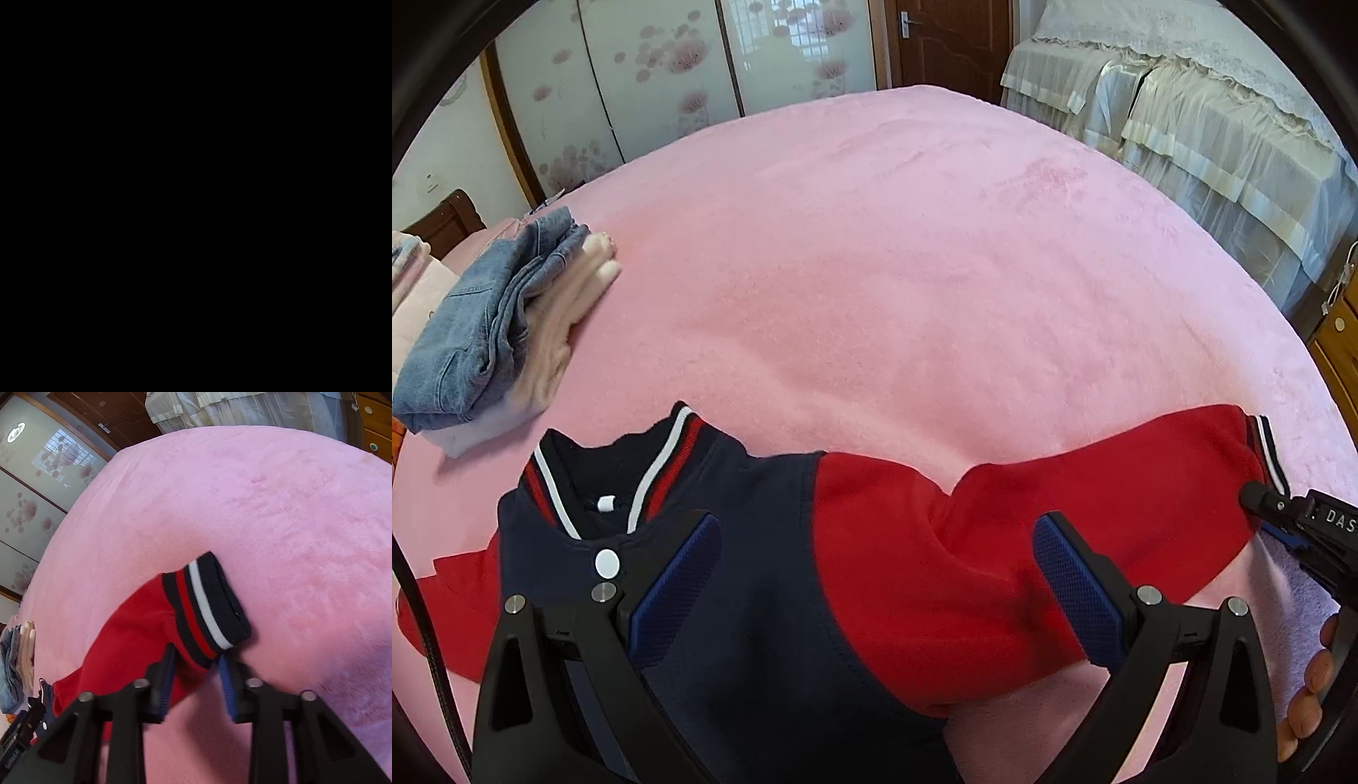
direct distance the jacket at (753, 604)–point (1015, 107) (cm): 194.1
camera range gap point (689, 474) over the jacket at (753, 604) (cm): 3.9
which nearer point (596, 360) vs point (708, 615): point (708, 615)
distance camera to point (1051, 629) (cm): 11.6
point (1051, 629) → point (596, 360) length (cm): 37.2
